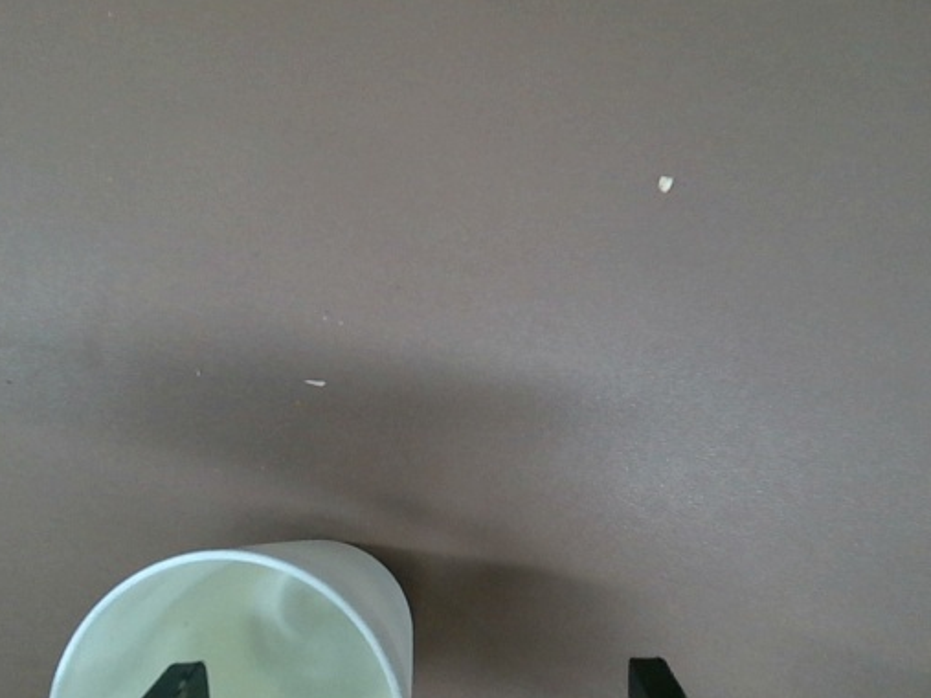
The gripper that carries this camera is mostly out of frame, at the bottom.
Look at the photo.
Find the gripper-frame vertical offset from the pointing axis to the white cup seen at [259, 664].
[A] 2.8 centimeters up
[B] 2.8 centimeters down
[B] 2.8 centimeters down
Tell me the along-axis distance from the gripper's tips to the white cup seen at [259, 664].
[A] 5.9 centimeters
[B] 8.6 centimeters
[A] 5.9 centimeters
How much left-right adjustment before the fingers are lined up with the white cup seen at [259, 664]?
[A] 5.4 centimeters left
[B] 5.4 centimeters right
[A] 5.4 centimeters left
